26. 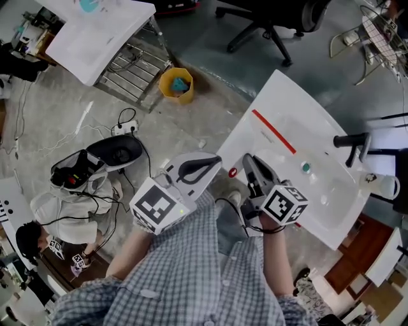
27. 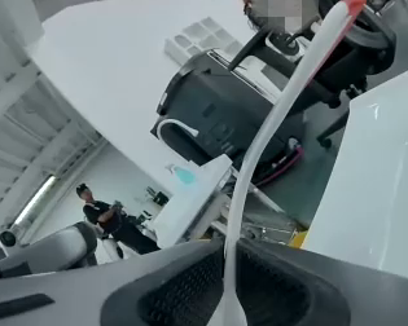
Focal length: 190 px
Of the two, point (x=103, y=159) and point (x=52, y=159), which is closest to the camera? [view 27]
Point (x=52, y=159)
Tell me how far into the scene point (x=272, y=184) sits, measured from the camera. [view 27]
~1.39 m
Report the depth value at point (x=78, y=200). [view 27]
~3.73 m
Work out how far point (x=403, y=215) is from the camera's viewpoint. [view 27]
~0.12 m
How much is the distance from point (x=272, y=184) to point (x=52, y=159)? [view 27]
~3.79 m
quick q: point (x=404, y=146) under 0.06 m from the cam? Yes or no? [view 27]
No
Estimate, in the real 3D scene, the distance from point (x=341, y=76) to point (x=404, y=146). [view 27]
~0.56 m
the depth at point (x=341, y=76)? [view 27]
~0.55 m
